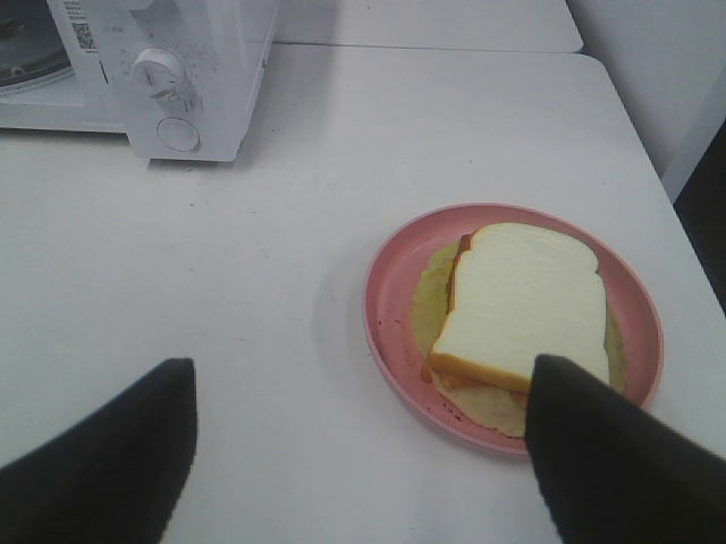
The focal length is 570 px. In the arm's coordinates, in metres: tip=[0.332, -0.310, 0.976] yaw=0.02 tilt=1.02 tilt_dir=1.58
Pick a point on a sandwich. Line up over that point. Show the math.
Sandwich: at (522, 299)
Going straight down, the gripper lands: below the image
Offset right in the image ~ 0.117 m
Offset up in the image ~ 0.154 m
Image right, in the arm's axes = (cos(yaw), sin(yaw)) = (cos(0.02), sin(0.02)) = (1.000, 0.020)
Image up, in the arm's axes = (-sin(yaw), cos(yaw)) = (-0.020, 1.000)
Move = offset right * image right + offset up * image up = 0.117 * (1.000, 0.020) + 0.154 * (-0.020, 1.000) = (0.114, 0.156) m
New position = tip + move = (0.332, -0.310) + (0.114, 0.156) = (0.446, -0.154) m
Length of the move = sqrt(0.114**2 + 0.156**2) = 0.193 m
Lined up before the move (within 0.02 m)? 0.193 >= 0.02, so no
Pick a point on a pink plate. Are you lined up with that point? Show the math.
Pink plate: at (391, 285)
Going straight down, the gripper lands: below the image
Offset right in the image ~ 0.036 m
Offset up in the image ~ 0.196 m
Image right, in the arm's axes = (cos(yaw), sin(yaw)) = (cos(0.02), sin(0.02)) = (1.000, 0.020)
Image up, in the arm's axes = (-sin(yaw), cos(yaw)) = (-0.020, 1.000)
Move = offset right * image right + offset up * image up = 0.036 * (1.000, 0.020) + 0.196 * (-0.020, 1.000) = (0.032, 0.197) m
New position = tip + move = (0.332, -0.310) + (0.032, 0.197) = (0.364, -0.113) m
Length of the move = sqrt(0.032**2 + 0.197**2) = 0.200 m
Lined up (within 0.02 m)? 0.200 >= 0.02, so no
